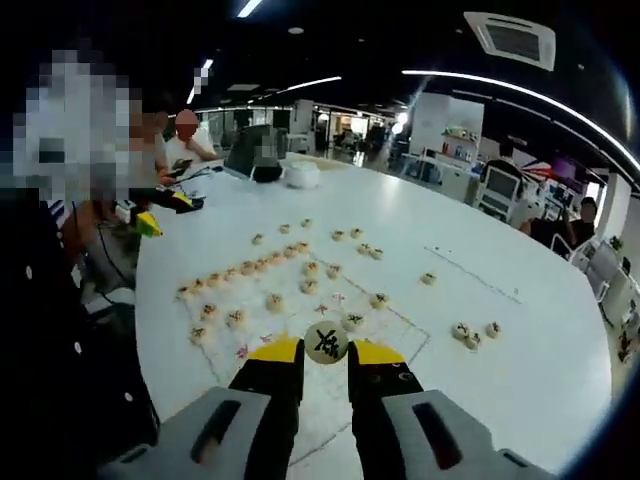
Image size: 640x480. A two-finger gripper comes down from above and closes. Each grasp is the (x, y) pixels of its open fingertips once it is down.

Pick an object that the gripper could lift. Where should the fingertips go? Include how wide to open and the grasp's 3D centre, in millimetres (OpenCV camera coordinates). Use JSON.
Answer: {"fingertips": [[283, 246], [304, 257]], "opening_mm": 57, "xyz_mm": [-60, 20, 396]}

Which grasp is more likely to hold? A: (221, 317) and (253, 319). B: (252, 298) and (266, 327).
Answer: A

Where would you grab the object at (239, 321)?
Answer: [[221, 325], [252, 316]]

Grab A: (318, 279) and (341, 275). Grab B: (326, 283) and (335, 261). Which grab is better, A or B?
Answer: B

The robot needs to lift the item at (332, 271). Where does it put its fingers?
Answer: [[332, 261], [335, 285]]

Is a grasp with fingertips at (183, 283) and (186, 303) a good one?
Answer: No

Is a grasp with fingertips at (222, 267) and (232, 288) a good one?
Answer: Yes

